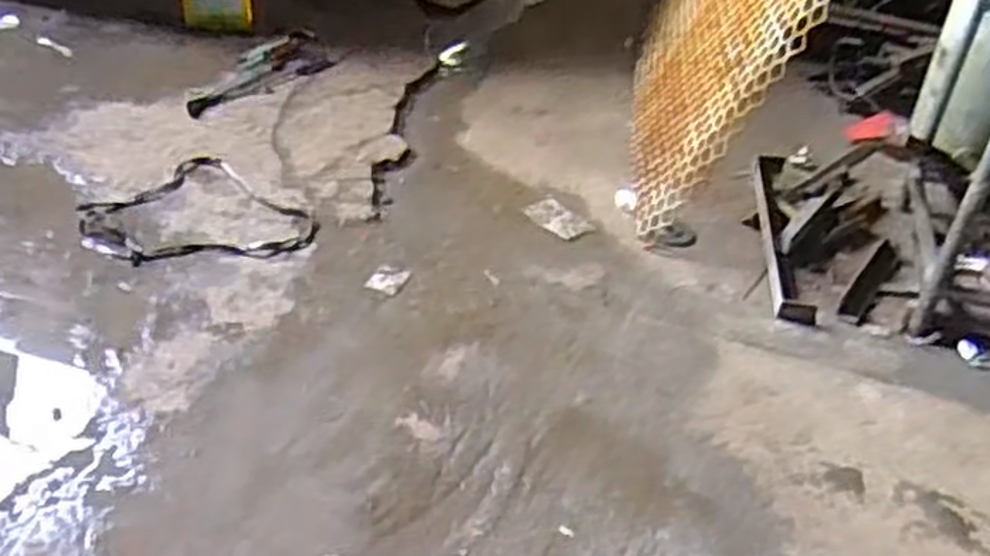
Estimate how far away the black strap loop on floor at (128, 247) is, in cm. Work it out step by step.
Edge pixels: (79, 234), (316, 220)
Real span ~ 39.5 cm
Span in pixels = sqrt((316 - 79)**2 + (234 - 220)**2) = 237 px
Focal length ~ 930 px
Distance from the camera = focal length * real span / span in pixels = 930 * 39.5 / 237 = 155.0 cm
